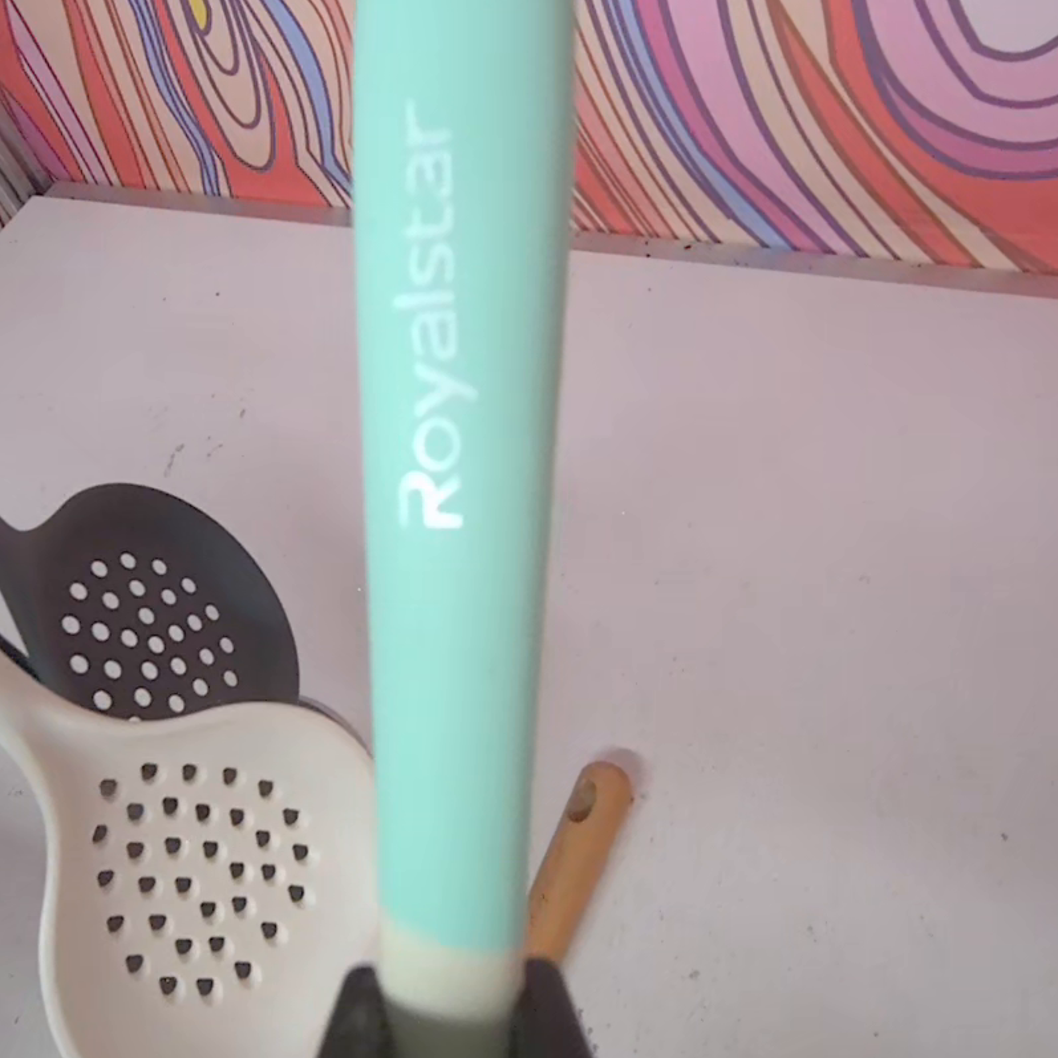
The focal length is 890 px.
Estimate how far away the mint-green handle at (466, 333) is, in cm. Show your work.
Real span ~ 1.5 cm
Edges: (360, 333), (559, 333)
Span in the image = 559 - 360 = 199 px
Depth = focal length * real span / span in the image = 890 * 1.5 / 199 = 6.7 cm
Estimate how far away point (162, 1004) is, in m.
0.199
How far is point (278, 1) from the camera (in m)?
0.580
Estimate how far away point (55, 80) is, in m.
0.718
